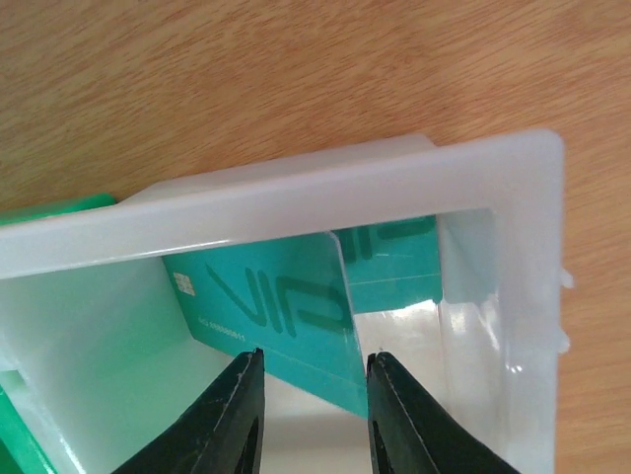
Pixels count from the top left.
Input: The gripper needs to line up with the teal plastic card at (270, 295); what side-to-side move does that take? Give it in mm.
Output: left by 11
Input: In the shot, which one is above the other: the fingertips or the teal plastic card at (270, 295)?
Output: the teal plastic card at (270, 295)
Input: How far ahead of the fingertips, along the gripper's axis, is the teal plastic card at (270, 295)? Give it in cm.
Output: 1.1
